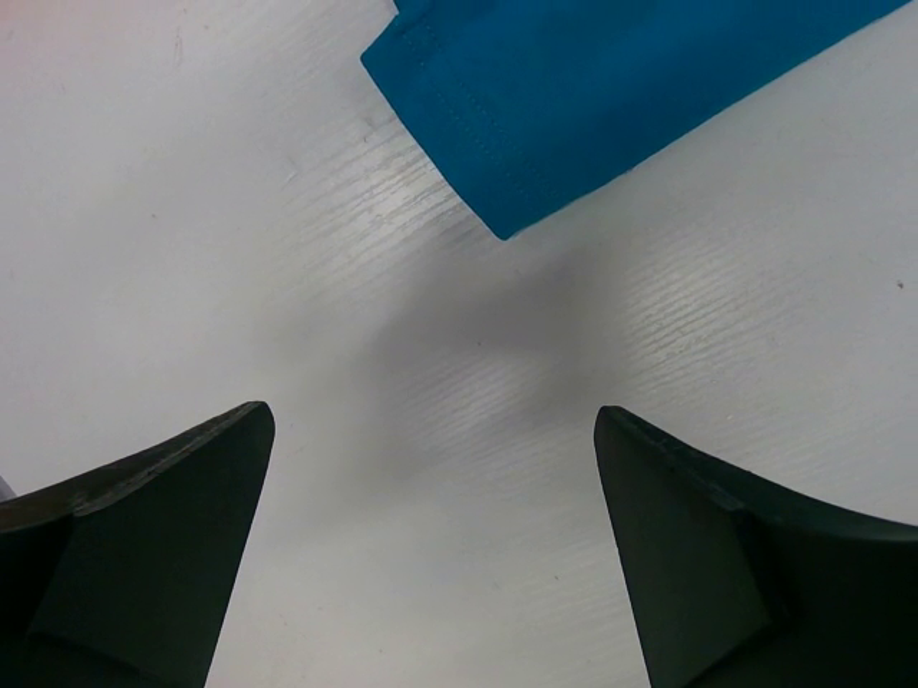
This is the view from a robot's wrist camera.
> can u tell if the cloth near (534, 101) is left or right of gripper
Pretty sure it's right.
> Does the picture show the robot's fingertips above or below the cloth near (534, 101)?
The robot's fingertips appear below the cloth near (534, 101) in the picture.
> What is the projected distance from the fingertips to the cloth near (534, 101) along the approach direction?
74 mm.
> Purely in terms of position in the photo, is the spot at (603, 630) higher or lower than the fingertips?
The spot at (603, 630) is lower in the photo.
